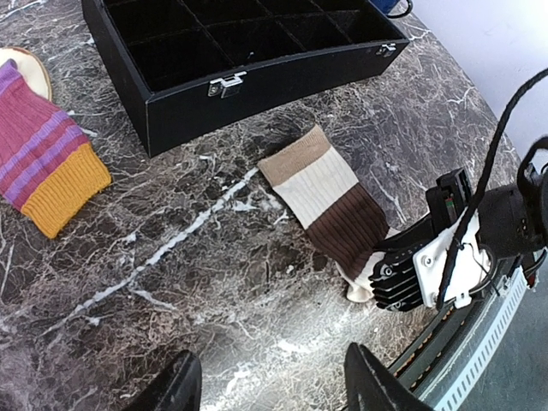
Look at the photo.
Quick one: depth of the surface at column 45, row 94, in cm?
about 19.8 centimetres
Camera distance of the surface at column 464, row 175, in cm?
about 18.6 centimetres
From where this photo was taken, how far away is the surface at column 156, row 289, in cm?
about 20.6 centimetres
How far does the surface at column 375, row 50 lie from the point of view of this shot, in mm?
about 298 millimetres
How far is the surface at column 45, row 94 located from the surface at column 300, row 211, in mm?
about 258 millimetres
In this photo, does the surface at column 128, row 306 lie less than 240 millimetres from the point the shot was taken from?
yes
